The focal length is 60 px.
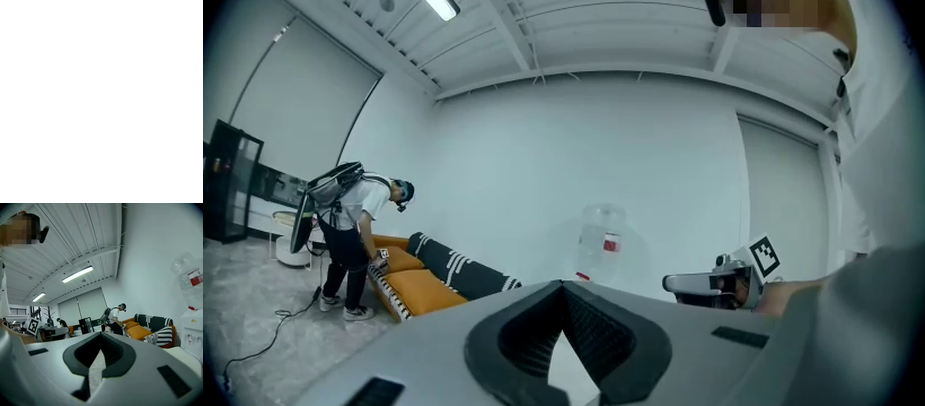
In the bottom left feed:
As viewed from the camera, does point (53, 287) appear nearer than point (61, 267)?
No

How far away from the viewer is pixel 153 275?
32.88 inches

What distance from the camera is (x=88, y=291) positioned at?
381.6 centimetres

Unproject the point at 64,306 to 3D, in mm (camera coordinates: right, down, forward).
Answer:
(-2735, 146, 4027)

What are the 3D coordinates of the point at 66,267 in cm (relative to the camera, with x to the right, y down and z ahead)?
(-114.4, -121.3, 159.2)

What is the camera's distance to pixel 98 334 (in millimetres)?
101

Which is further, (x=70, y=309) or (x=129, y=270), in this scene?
(x=70, y=309)

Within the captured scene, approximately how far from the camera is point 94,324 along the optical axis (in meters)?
3.585

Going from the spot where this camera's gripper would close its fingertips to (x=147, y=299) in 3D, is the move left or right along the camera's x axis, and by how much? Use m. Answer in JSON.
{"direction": "right", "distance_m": 1.174}

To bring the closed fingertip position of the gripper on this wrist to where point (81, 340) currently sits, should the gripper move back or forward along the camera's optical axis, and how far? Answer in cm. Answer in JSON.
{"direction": "back", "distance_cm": 3.0}

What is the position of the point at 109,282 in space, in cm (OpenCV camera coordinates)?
(49.6, -134.0, 345.9)

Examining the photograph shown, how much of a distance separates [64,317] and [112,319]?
3.829 metres

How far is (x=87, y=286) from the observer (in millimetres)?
3639

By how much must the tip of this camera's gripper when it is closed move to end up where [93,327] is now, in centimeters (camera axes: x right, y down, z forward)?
(-44.9, 132.6, 327.3)

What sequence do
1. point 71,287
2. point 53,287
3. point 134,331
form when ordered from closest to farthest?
1. point 134,331
2. point 53,287
3. point 71,287

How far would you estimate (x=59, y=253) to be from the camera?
1.140 m

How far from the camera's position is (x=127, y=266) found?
5.465 feet

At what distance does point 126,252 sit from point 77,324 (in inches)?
177.02

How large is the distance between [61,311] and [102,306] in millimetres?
3126

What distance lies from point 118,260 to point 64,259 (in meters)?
2.030

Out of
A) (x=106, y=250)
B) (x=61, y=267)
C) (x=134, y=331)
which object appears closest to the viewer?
(x=134, y=331)

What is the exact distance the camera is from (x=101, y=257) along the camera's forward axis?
1.795 metres

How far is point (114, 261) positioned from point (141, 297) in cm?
186.3

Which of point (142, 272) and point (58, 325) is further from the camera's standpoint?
point (58, 325)

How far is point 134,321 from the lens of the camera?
85.91 inches

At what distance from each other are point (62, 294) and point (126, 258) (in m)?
4.107

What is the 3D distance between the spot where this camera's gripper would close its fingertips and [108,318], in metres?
1.701
